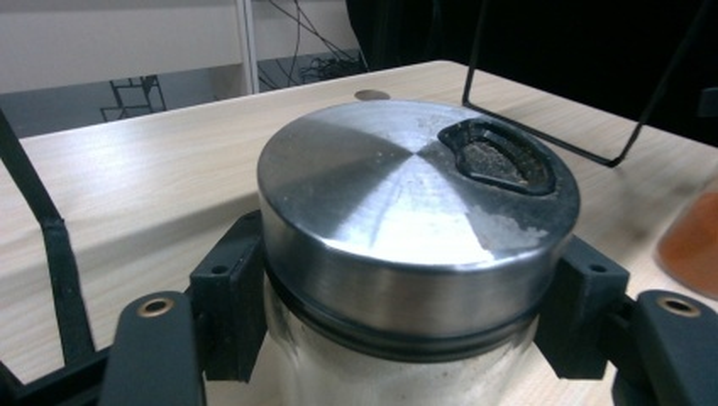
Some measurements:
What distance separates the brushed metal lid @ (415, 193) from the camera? 2.7 inches.
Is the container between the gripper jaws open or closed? Closed, with its lid on
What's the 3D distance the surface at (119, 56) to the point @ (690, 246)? 64.0 inches.
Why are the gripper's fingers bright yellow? The gripper's fingers are not yellow; they are black.
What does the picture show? A black gripper is around a clear container with a shiny metal lid, above a light wood-grain table with an orange object at the right edge.
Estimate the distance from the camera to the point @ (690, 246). 8.3 inches.
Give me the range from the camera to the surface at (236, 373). 3.0 inches.
